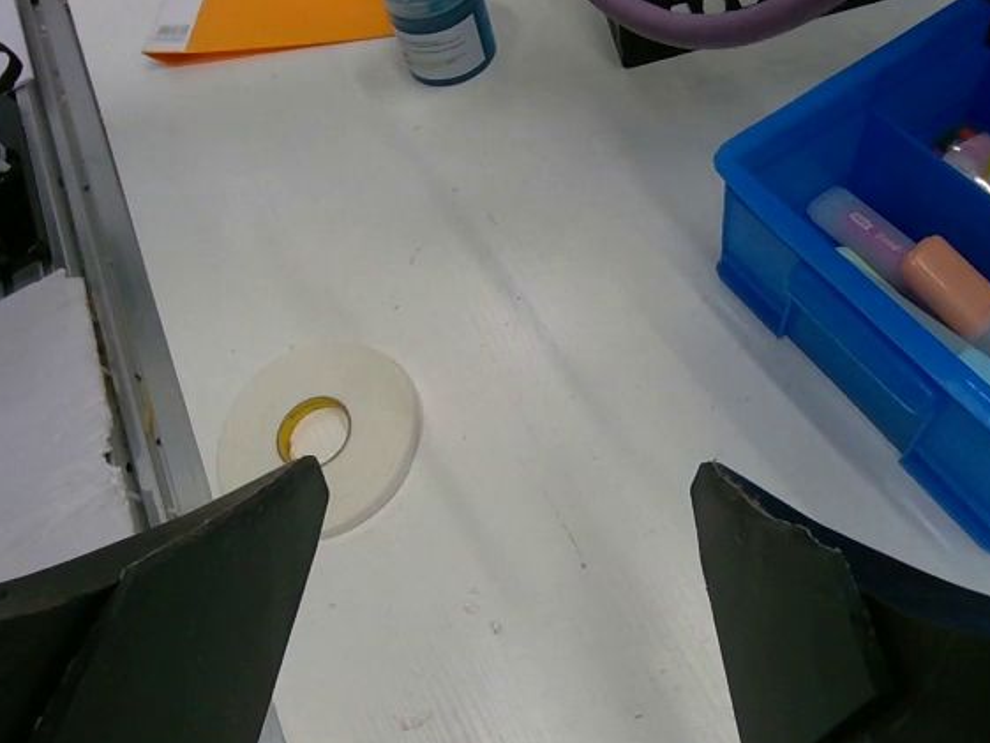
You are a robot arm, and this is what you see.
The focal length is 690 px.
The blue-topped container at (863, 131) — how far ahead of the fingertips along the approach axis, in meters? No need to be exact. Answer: Still 0.23 meters.
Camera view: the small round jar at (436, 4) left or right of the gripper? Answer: Pretty sure it's left.
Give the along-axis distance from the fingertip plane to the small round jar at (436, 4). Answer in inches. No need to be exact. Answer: Roughly 15 inches.
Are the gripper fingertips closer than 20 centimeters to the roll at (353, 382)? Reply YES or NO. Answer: NO
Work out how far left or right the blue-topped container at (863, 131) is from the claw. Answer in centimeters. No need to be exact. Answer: Best guess: 16 centimeters to the right.
